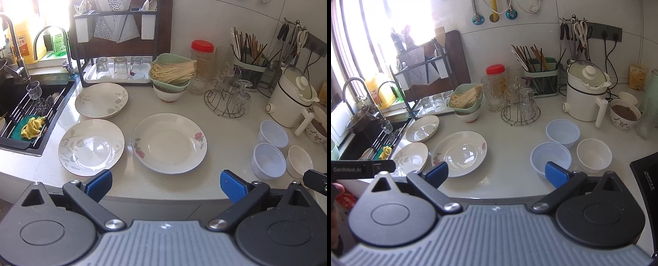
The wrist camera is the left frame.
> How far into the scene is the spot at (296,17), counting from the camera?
50 centimeters
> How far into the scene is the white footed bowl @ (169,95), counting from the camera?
55 centimeters
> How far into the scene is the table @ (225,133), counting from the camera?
54 centimeters
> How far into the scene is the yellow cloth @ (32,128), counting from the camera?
54 centimeters
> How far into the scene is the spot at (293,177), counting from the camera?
44 centimeters
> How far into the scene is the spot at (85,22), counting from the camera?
45 centimeters
